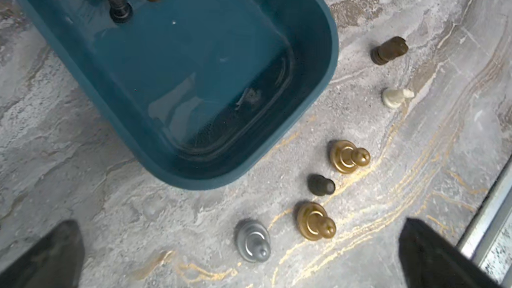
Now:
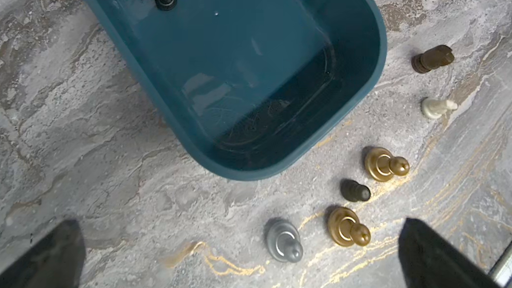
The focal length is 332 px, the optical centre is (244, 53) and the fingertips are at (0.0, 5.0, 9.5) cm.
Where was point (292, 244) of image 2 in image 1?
[260, 244]
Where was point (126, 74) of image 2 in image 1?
[82, 90]
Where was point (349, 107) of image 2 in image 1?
[307, 104]
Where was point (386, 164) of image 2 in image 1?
[349, 156]
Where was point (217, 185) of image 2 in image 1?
[185, 192]
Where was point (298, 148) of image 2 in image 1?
[258, 150]
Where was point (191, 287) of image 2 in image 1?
out of view
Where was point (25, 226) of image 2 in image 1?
out of view
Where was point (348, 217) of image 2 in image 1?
[316, 211]
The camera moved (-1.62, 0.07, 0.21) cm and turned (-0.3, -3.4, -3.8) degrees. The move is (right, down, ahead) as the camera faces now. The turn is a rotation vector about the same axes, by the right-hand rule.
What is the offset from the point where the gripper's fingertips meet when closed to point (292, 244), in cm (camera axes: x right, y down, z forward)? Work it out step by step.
Same point in image 1: (260, 244)
Lens distortion: small
With the camera's turn undone = (260, 244) rotated by (0.3, 3.4, 3.8) degrees = (267, 244)
Disparity in x = 267 - 292 = -25 px
Pixels from centre = 267 - 244 = 23 px
Depth = (focal length × move right - pixels from centre × move ahead) / disparity = (332 × (-1.62) - 23 × 0.21) / (-25) = (-537.84 - 4.83) / (-25) = -542.67 / (-25) = 21.7 cm
Right of the camera ≈ 3.2 cm
Down from the camera ≈ 11.8 cm
From the fingertips = (right, down, depth) - fingertips = (3.2, 11.8, 21.7) - (0.0, 5.0, 9.5) = (3.2, 6.8, 12.2) cm
If I closed now, would that point be between the fingertips? no
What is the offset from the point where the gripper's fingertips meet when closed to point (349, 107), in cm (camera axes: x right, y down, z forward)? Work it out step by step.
Same point in image 1: (307, 104)
Lens distortion: small
With the camera's turn undone = (307, 104) rotated by (0.3, 3.4, 3.8) degrees = (324, 108)
Disparity in x = 324 - 349 = -25 px
Pixels from centre = 324 - 244 = 80 px
Depth = (focal length × move right - pixels from centre × move ahead) / disparity = (332 × (-1.62) - 80 × 0.21) / (-25) = (-537.84 - 16.8) / (-25) = -554.64 / (-25) = 22.2 cm
Right of the camera ≈ 7.0 cm
Down from the camera ≈ 3.4 cm
From the fingertips = (right, down, depth) - fingertips = (7.0, 3.4, 22.2) - (0.0, 5.0, 9.5) = (7.0, -1.6, 12.7) cm
If I closed now, would that point be between the fingertips? no
